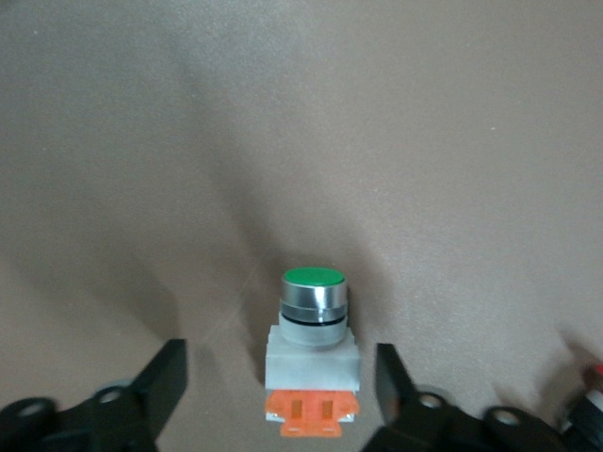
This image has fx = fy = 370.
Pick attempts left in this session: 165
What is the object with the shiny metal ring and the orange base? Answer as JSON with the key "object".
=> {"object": "push button"}
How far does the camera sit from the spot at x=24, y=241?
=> 6.1 inches
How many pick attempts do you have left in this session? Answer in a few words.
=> 165 pick attempts left
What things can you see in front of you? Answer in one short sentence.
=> I see a green-topped push button with an orange base, my two black gripper fingers, and part of a red, white and black object on a plain greyish surface.
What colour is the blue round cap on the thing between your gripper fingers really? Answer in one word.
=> Green
